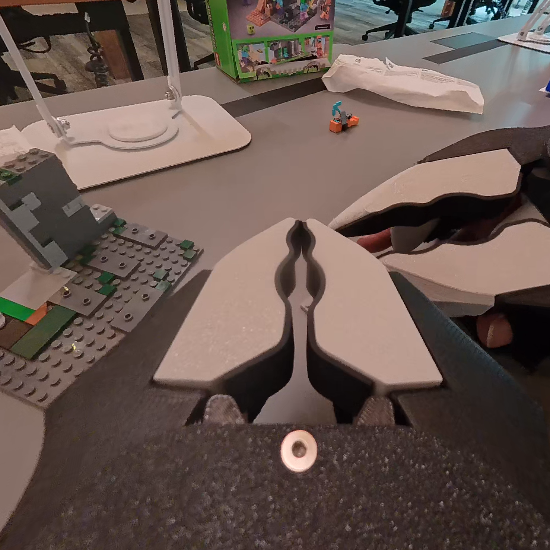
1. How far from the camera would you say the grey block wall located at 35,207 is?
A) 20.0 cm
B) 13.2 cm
A
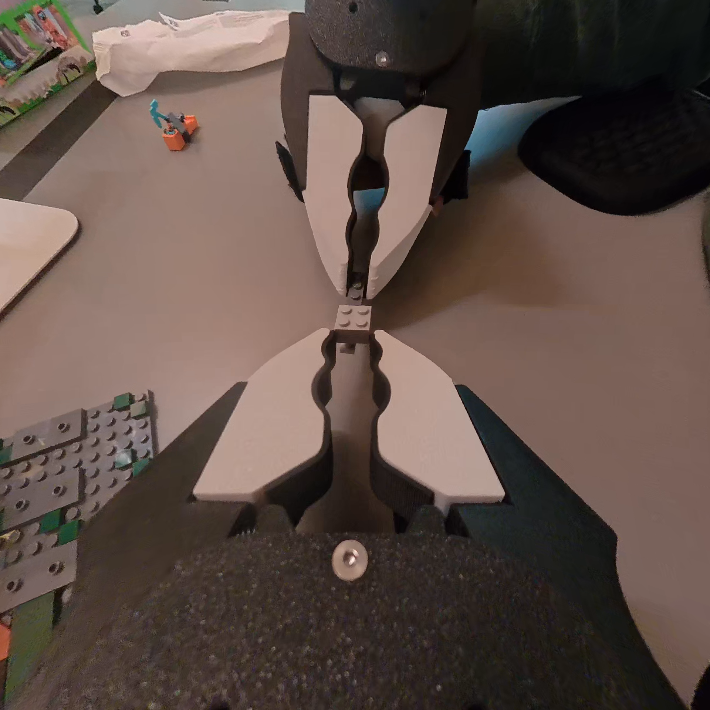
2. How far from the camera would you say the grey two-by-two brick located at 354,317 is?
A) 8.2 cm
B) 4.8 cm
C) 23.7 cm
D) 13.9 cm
D
